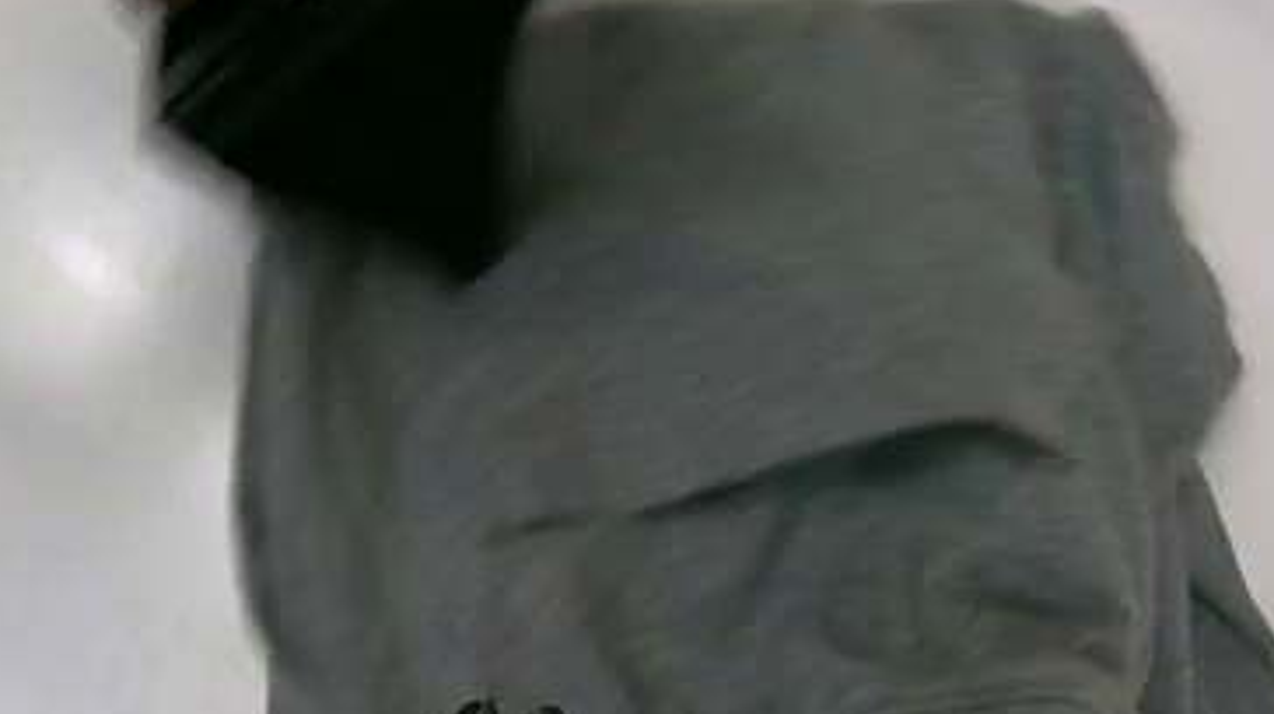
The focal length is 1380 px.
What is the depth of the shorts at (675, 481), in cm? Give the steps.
Physical span ≈ 23.1 cm
Endpoints: (236, 481), (1205, 481)
Span in the image = 1205 − 236 = 969 px
Depth = focal length × physical span ÷ span in the image = 1380 × 23.1 ÷ 969 = 32.9 cm
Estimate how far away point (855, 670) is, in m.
0.289
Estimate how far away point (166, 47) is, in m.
0.240
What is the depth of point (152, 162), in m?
0.351
